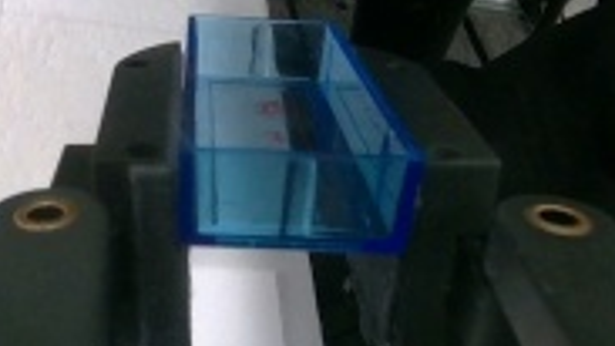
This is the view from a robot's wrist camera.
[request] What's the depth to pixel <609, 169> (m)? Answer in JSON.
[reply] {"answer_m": 0.33}
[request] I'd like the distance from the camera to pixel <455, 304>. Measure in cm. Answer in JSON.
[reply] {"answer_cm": 9}
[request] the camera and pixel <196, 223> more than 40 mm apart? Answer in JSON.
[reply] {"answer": true}
